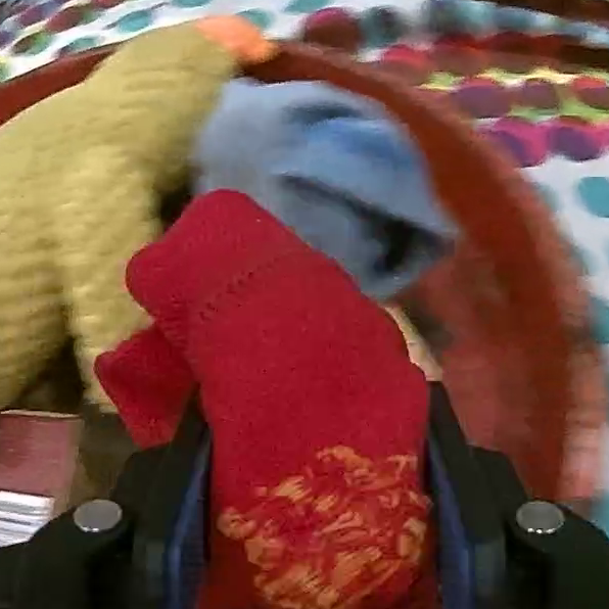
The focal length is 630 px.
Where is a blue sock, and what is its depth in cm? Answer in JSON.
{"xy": [328, 166], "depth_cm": 16.0}
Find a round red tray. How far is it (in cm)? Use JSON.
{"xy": [492, 178], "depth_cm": 21.6}
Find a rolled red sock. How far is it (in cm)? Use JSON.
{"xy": [296, 382], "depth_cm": 9.7}
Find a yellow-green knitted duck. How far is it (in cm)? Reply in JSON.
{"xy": [41, 228], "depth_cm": 17.1}
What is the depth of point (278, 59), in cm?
27.1
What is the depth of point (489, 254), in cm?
22.6
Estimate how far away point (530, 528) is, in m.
0.07
